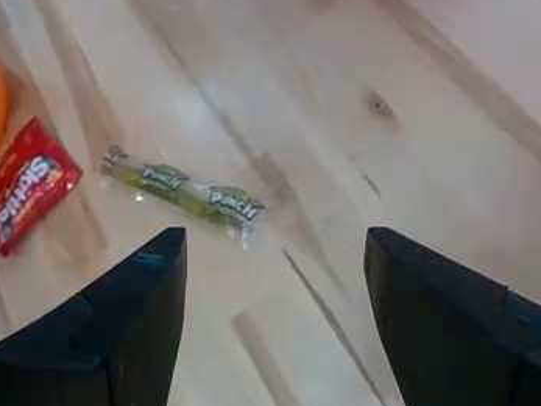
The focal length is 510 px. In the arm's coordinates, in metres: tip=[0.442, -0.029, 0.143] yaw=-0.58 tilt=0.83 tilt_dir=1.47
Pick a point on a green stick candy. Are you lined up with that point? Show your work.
Green stick candy: at (184, 192)
Spot straight below the gripper: (404, 310)
Gap right in the image ≈ -0.114 m
Gap up in the image ≈ 0.069 m
Image right, in the arm's axes = (cos(yaw), sin(yaw)) = (cos(-0.58), sin(-0.58)) = (0.836, -0.548)
Image up, in the arm's axes = (-sin(yaw), cos(yaw)) = (0.548, 0.836)
Move = gap right · image right + gap up · image up = -0.114 · (0.836, -0.548) + 0.069 · (0.548, 0.836) = (-0.057, 0.120) m
Target = tip + move = (0.442, -0.029) + (-0.057, 0.120) = (0.385, 0.091) m
Length of the move = √((-0.057)² + 0.120²) = 0.133 m
Lined up (within 0.02 m)? 0.133 ≥ 0.02, so no
